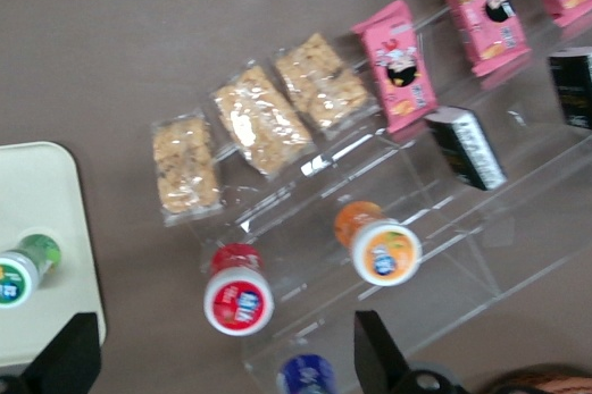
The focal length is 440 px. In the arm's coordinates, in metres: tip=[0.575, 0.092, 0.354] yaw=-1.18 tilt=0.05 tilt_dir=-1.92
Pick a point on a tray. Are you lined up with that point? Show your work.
Tray: at (39, 177)
Where the gripper would land: (240, 162)
Gap right in the picture ≈ -0.233 m
Gap up in the picture ≈ -0.011 m
Picture right, in the arm's axes = (cos(yaw), sin(yaw)) = (cos(-1.18), sin(-1.18)) = (0.381, -0.925)
Picture up, in the arm's axes = (-sin(yaw), cos(yaw)) = (0.925, 0.381)
Move = gap right × picture right + gap up × picture up = -0.233 × (0.381, -0.925) + (-0.011) × (0.925, 0.381) = (-0.099, 0.211) m
Goal = tip + move = (0.575, 0.092) + (-0.099, 0.211) = (0.476, 0.303) m
Distance to move = √((-0.099)² + 0.211²) = 0.233 m
Lined up (within 0.02 m)? 0.233 ≥ 0.02, so no
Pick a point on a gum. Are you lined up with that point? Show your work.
Gum: at (13, 276)
Where the gripper would land: (240, 162)
Gap right in the picture ≈ -0.229 m
Gap up in the picture ≈ -0.096 m
Picture right, in the arm's axes = (cos(yaw), sin(yaw)) = (cos(-1.18), sin(-1.18)) = (0.381, -0.925)
Picture up, in the arm's axes = (-sin(yaw), cos(yaw)) = (0.925, 0.381)
Move = gap right × picture right + gap up × picture up = -0.229 × (0.381, -0.925) + (-0.096) × (0.925, 0.381) = (-0.176, 0.175) m
Goal = tip + move = (0.575, 0.092) + (-0.176, 0.175) = (0.399, 0.267) m
Distance to move = √((-0.176)² + 0.175²) = 0.248 m
Lined up (within 0.02 m)? 0.248 ≥ 0.02, so no
